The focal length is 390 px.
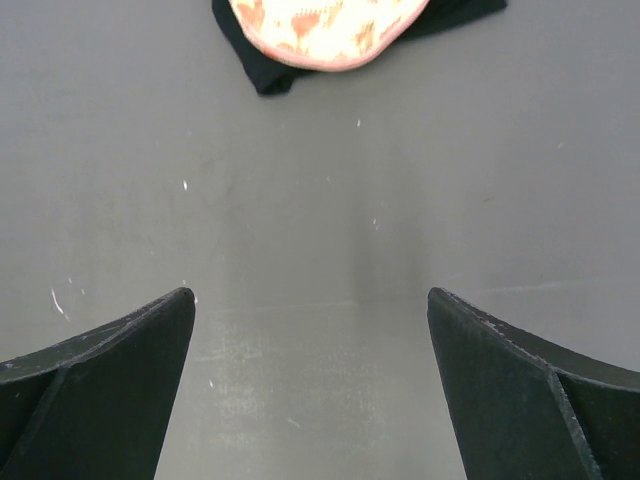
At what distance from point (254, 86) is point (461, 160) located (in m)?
0.19

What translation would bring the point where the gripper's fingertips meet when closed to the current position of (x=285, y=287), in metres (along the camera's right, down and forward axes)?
(-0.024, 0.016, 0.172)

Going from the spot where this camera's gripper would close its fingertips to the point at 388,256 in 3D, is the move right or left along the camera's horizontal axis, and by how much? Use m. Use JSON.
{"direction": "right", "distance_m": 0.056}

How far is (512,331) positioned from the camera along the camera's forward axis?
0.330 ft

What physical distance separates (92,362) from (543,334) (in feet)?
0.89

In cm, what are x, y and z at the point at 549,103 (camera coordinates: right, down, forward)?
(16.8, -10.2, 28.3)

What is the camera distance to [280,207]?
1.091 ft

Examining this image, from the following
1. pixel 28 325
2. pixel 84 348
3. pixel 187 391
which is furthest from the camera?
pixel 28 325

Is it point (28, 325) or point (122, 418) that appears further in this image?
point (28, 325)

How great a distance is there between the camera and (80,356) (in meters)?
0.08

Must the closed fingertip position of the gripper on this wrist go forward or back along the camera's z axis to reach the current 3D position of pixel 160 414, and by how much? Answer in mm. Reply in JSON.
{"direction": "back", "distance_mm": 33}

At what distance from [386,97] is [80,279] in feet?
1.11

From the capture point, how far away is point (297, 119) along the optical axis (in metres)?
0.34

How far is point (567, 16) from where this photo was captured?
288 millimetres

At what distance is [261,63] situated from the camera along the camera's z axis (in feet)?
1.09

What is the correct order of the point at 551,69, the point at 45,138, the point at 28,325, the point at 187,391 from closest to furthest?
the point at 551,69 < the point at 187,391 < the point at 28,325 < the point at 45,138

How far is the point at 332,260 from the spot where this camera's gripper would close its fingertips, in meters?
0.17

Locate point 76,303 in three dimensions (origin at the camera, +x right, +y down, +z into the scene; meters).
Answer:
(-0.240, 0.059, 0.382)

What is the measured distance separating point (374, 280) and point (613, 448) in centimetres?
24.2

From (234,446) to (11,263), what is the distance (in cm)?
31.5

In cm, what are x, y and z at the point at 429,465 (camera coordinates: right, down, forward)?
(7.7, 15.5, 27.1)

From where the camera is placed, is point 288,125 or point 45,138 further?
point 45,138

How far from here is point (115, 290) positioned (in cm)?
37.1

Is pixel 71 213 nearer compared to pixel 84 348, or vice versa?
pixel 84 348

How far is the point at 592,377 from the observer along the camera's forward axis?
0.225ft

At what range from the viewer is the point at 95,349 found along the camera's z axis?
0.09 meters

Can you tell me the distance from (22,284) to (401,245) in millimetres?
392
